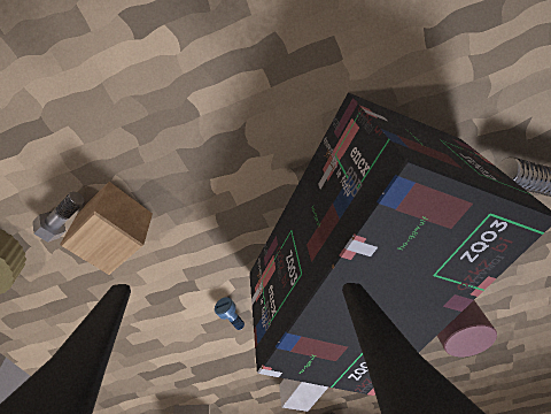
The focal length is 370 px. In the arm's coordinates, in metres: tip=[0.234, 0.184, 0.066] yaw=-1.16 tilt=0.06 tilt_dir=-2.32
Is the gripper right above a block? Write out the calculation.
Block: pixel (108, 229)
Going straight down, the gripper lands at: (233, 172)
Error right in the picture ≈ -0.067 m
Error up in the picture ≈ -0.016 m
Picture right, in the arm's axes = (cos(yaw), sin(yaw)) = (cos(-1.16), sin(-1.16)) = (0.399, -0.917)
Picture up, in the arm's axes = (-sin(yaw), cos(yaw)) = (0.917, 0.399)
Move = error right × picture right + error up × picture up = -0.067 × (0.399, -0.917) + (-0.016) × (0.917, 0.399) = (-0.041, 0.055) m
Goal = tip + move = (0.234, 0.184) + (-0.041, 0.055) = (0.193, 0.239) m
Length of the move = √((-0.041)² + 0.055²) = 0.069 m
Lined up (within 0.02 m)? 0.069 ≥ 0.02, so no
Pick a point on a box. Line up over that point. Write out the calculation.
Box: pixel (386, 238)
Going straight down, the gripper lands at: (233, 172)
Error right in the picture ≈ 0.062 m
Error up in the picture ≈ 0.012 m (measured in the arm's xy plane; from this camera angle, the point appears below the landing spot)
Picture right, in the arm's axes = (cos(yaw), sin(yaw)) = (cos(-1.16), sin(-1.16)) = (0.399, -0.917)
Picture up, in the arm's axes = (-sin(yaw), cos(yaw)) = (0.917, 0.399)
Move = error right × picture right + error up × picture up = 0.062 × (0.399, -0.917) + 0.012 × (0.917, 0.399) = (0.036, -0.052) m
Goal = tip + move = (0.234, 0.184) + (0.036, -0.052) = (0.270, 0.132) m
Length of the move = √(0.036² + (-0.052)²) = 0.063 m
Lined up before the move (within 0.02 m)? 0.063 ≥ 0.02, so no
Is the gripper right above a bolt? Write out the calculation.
Bolt: pixel (227, 311)
Going straight down, the gripper lands at: (233, 172)
Error right in the picture ≈ -0.004 m
Error up in the picture ≈ -0.104 m
Picture right, in the arm's axes = (cos(yaw), sin(yaw)) = (cos(-1.16), sin(-1.16)) = (0.399, -0.917)
Picture up, in the arm's axes = (-sin(yaw), cos(yaw)) = (0.917, 0.399)
Move = error right × picture right + error up × picture up = -0.004 × (0.399, -0.917) + (-0.104) × (0.917, 0.399) = (-0.097, -0.038) m
Goal = tip + move = (0.234, 0.184) + (-0.097, -0.038) = (0.137, 0.146) m
Length of the move = √((-0.097)² + (-0.038)²) = 0.104 m
Lined up (within 0.02 m)? 0.104 ≥ 0.02, so no
